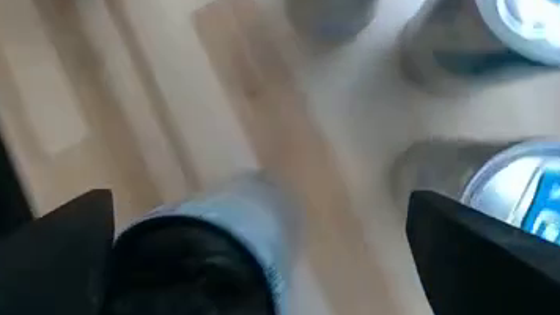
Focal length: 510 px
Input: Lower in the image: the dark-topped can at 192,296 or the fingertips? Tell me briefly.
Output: In the image, the dark-topped can at 192,296 appears lower than the fingertips.
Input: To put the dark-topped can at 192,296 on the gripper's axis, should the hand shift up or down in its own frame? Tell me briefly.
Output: Shift down.
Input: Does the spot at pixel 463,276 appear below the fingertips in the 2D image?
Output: Yes.
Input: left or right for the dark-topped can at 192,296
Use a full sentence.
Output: Aligning the TCP with the dark-topped can at 192,296 requires a shift to the left.
